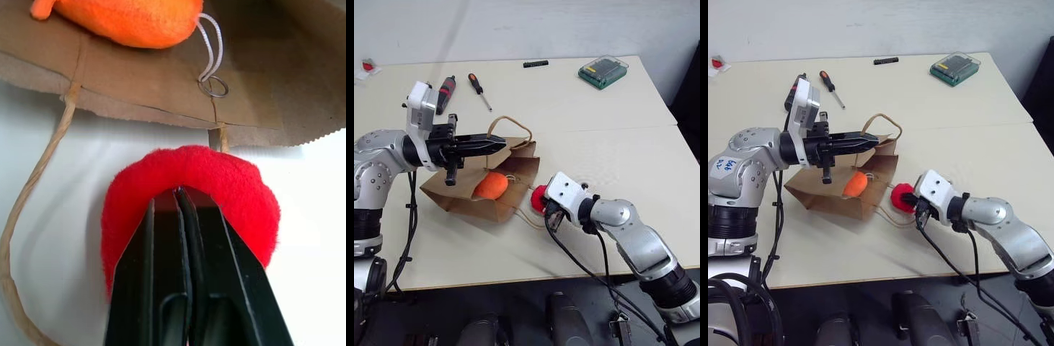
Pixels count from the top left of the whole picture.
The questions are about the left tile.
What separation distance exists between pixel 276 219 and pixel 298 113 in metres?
0.092

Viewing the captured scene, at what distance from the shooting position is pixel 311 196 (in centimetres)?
18.0

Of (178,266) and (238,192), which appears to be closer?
(178,266)

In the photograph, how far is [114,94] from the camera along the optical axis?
0.474 feet

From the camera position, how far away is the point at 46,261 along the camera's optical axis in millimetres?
121

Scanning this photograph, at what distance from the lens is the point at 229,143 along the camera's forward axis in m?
0.162

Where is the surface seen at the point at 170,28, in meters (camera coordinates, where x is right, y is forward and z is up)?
(-0.001, 0.150, 0.073)

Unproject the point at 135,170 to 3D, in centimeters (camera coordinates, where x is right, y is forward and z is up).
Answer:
(-1.3, 10.5, 0.1)

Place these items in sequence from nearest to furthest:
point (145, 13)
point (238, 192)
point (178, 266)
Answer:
point (178, 266), point (238, 192), point (145, 13)

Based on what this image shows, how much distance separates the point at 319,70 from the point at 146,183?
0.449ft

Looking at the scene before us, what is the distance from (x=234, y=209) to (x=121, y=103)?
0.077 meters

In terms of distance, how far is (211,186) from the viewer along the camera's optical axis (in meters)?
0.103

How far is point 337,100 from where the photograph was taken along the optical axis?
6.66 inches

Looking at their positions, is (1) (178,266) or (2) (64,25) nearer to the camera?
(1) (178,266)

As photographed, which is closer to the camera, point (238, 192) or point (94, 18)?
point (238, 192)

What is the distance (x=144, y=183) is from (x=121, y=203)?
11 mm

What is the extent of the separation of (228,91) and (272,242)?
0.324 feet

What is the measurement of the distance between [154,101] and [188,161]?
0.059m

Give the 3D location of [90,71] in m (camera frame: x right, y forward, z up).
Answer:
(-0.041, 0.145, 0.050)

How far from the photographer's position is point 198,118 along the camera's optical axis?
157 mm

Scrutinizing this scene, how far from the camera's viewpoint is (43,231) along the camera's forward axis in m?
0.127

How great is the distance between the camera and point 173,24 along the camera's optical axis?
0.150 meters

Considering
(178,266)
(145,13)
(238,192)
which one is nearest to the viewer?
(178,266)
